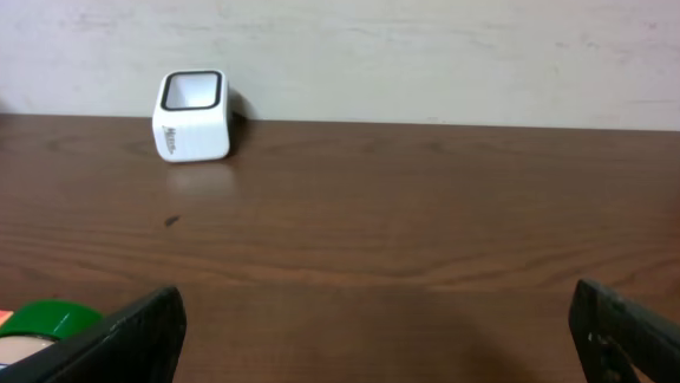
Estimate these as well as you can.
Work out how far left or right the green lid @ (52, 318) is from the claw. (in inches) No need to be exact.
7 inches to the left.
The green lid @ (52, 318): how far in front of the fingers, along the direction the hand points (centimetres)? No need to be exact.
9 centimetres.
